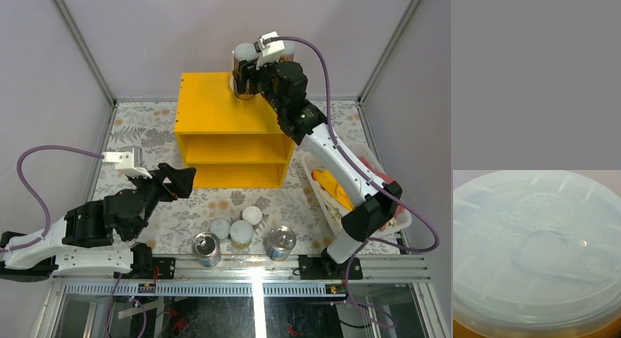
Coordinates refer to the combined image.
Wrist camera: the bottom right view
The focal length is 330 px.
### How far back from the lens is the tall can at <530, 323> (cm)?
Approximately 7.3 centimeters

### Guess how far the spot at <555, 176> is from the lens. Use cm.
Approximately 10.9 centimeters

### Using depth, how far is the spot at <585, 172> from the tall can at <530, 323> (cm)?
Approximately 42.7 centimeters

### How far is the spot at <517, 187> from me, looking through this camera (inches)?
Approximately 4.1 inches

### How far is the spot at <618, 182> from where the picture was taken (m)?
Approximately 0.458 meters

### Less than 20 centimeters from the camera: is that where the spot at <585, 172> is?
No

